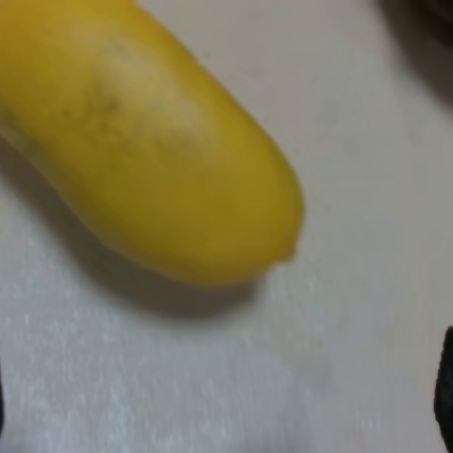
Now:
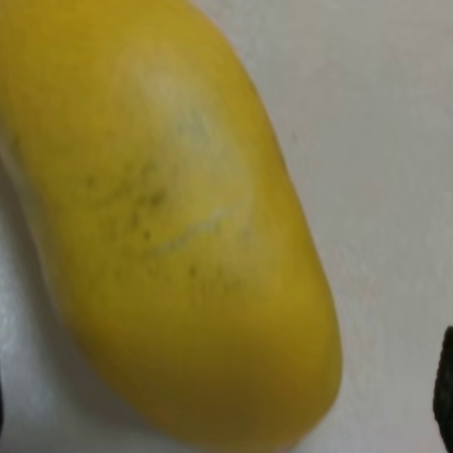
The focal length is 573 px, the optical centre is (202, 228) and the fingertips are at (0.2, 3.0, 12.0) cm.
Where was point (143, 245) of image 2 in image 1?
[118, 140]
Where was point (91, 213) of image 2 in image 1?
[75, 134]
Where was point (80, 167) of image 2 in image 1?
[55, 106]
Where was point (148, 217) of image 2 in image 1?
[113, 120]
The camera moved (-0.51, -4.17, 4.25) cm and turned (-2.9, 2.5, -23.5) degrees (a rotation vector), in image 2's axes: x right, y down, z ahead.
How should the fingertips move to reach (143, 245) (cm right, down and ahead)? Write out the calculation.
Match in image 1: (118, 140)
Lens distortion: small
Without the rotation = (118, 140) rotated by (2.9, -2.5, 23.5) degrees = (141, 78)
Disparity in y = 78 - 245 = -167 px
Pixels from centre = 78 - 228 = -150 px
Depth = (focal length × move down - pixels from centre × move ahead) / disparity = (573 × (-4.17) - (-150) × 4.25) / (-167) = (-2389.41 - (-637.5)) / (-167) = -1751.91 / (-167) = 10.5 cm
Right of the camera = (x - centre x) × depth / focal length = (143 - 202) × 10.5 / 573 = -1.1 cm
Down from the camera = (y - centre y) × depth / focal length = (245 - 228) × 10.5 / 573 = 0.3 cm
Offset = (right, down, depth) - fingertips = (-1.1, 0.3, 10.5) - (0.2, 3.0, 12.0) = (-1.3, -2.7, -1.5) cm
Is that point where the fingertips would close? no
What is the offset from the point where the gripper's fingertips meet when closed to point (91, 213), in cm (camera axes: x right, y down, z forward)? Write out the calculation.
Match in image 1: (75, 134)
Lens distortion: small
Without the rotation = (75, 134) rotated by (2.9, -2.5, 23.5) degrees = (103, 55)
Disparity in y = 55 - 213 = -158 px
Pixels from centre = 55 - 228 = -173 px
Depth = (focal length × move down - pixels from centre × move ahead) / disparity = (573 × (-4.17) - (-173) × 4.25) / (-158) = (-2389.41 - (-735.25)) / (-158) = -1654.16 / (-158) = 10.5 cm
Right of the camera = (x - centre x) × depth / focal length = (91 - 202) × 10.5 / 573 = -2.0 cm
Down from the camera = (y - centre y) × depth / focal length = (213 - 228) × 10.5 / 573 = -0.3 cm
Offset = (right, down, depth) - fingertips = (-2.0, -0.3, 10.5) - (0.2, 3.0, 12.0) = (-2.2, -3.3, -1.5) cm
Is that point where the fingertips would close? no
